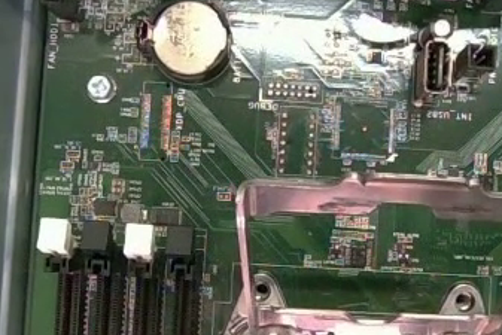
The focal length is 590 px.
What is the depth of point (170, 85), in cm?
16.2
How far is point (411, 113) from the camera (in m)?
0.165
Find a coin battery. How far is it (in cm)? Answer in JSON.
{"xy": [182, 40], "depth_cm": 15.7}
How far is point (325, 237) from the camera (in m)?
0.163
